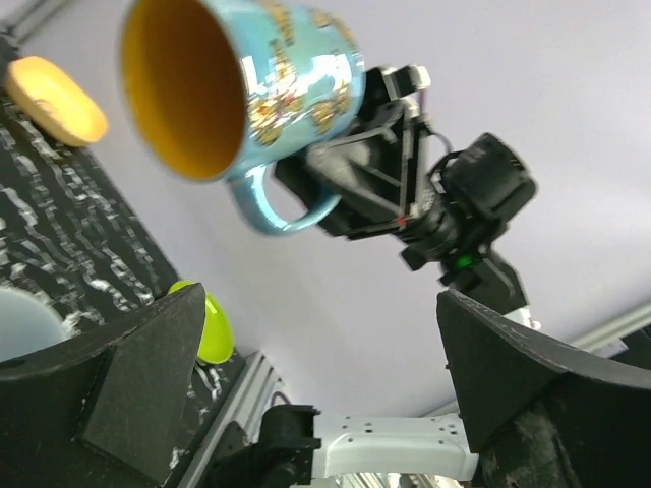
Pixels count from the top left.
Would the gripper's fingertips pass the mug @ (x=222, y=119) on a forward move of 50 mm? no
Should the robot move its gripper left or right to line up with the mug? left
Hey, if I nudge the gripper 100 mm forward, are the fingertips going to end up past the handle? yes
